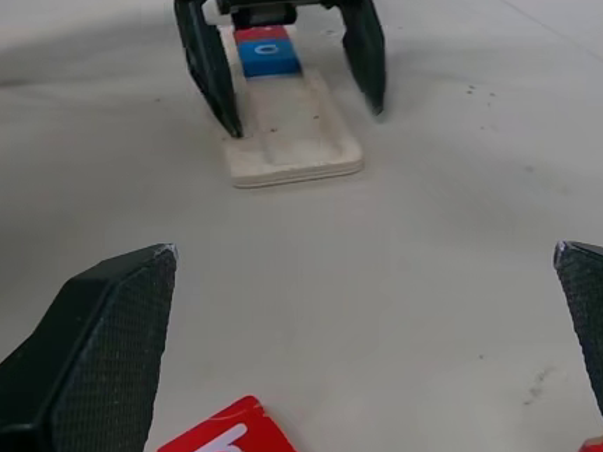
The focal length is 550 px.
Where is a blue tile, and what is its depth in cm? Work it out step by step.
Position in the image: (269, 60)
Endpoints: (240, 60), (295, 55)
Size in the image = sqrt((295 - 240)**2 + (60 - 55)**2) = 55 px
Physical size ~ 3.2 cm
Distance = focal length * physical size / size in the image = 550 * 3.2 / 55 = 32.0 cm
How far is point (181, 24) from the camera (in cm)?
27.0
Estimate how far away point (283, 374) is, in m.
0.167
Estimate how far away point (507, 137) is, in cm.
26.4
